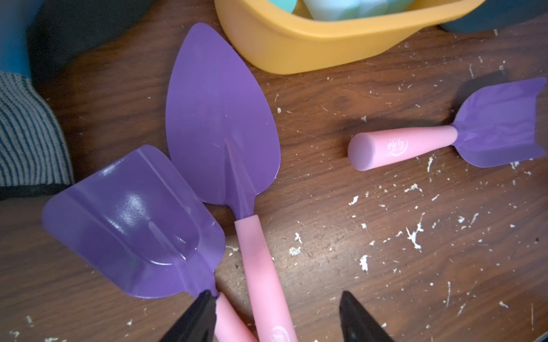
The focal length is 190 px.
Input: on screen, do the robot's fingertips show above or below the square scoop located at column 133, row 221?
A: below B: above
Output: A
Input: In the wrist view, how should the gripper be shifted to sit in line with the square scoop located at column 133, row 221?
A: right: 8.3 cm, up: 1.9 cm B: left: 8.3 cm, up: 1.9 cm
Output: B
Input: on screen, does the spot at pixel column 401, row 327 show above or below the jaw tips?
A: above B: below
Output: B
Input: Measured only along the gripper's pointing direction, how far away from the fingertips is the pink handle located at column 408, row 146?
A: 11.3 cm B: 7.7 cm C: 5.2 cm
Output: B
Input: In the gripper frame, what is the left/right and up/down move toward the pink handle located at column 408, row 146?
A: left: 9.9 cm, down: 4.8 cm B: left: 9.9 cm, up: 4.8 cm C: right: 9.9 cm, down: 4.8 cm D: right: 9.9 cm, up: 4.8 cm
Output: D
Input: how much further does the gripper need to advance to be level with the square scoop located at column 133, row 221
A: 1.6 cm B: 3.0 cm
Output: B
